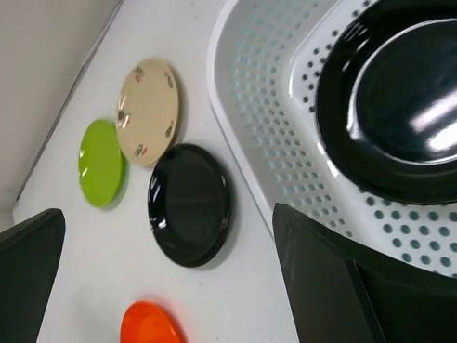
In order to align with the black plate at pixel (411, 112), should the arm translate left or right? right
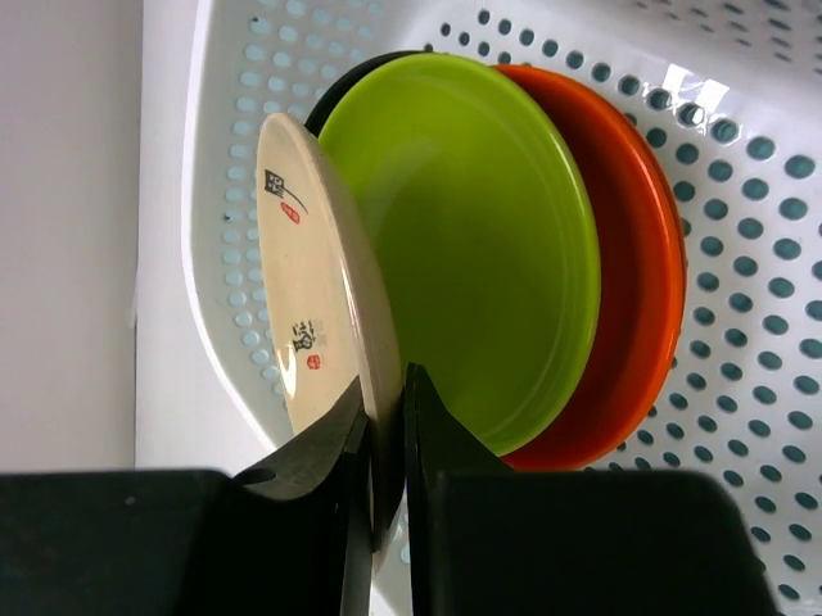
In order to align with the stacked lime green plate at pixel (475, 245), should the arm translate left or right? right
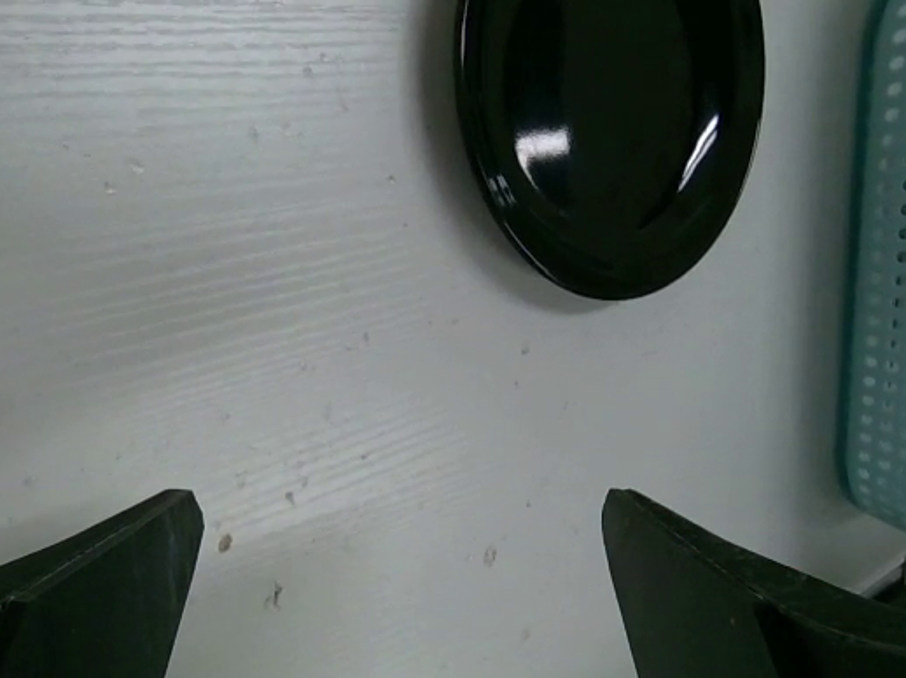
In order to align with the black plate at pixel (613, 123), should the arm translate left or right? right
